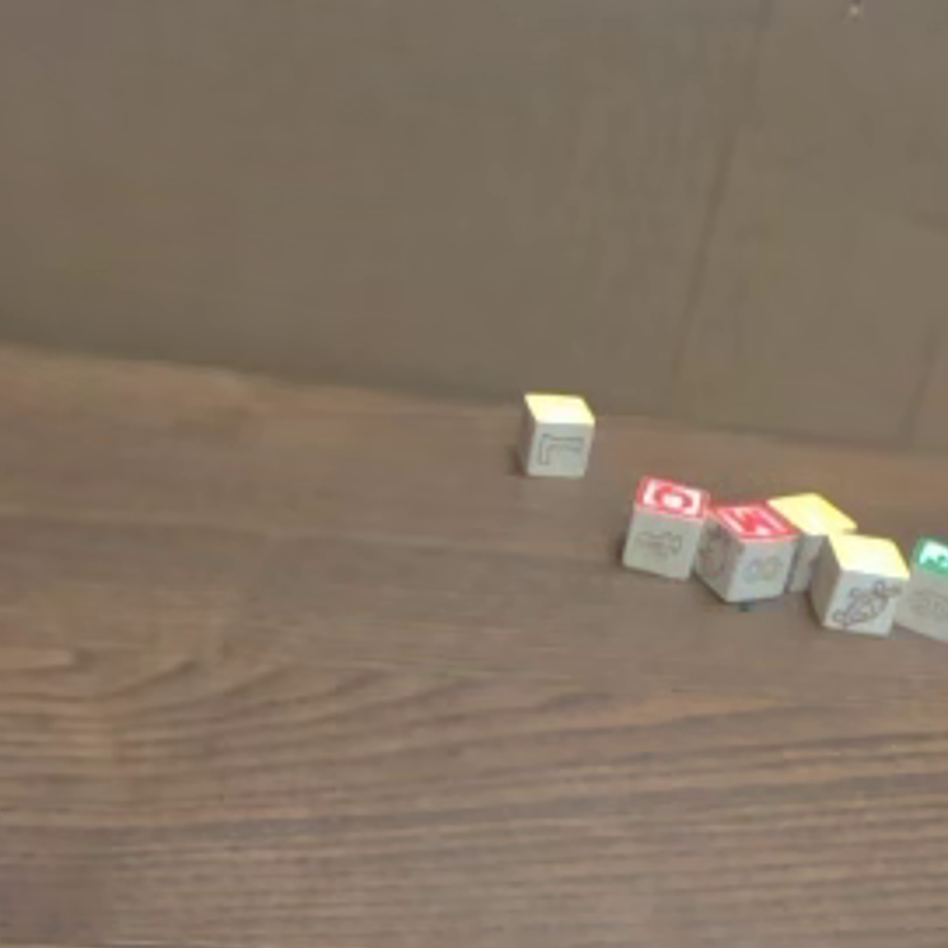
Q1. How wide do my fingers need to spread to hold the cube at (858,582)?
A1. 3.6 cm

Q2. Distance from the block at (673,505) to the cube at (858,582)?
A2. 8.2 cm

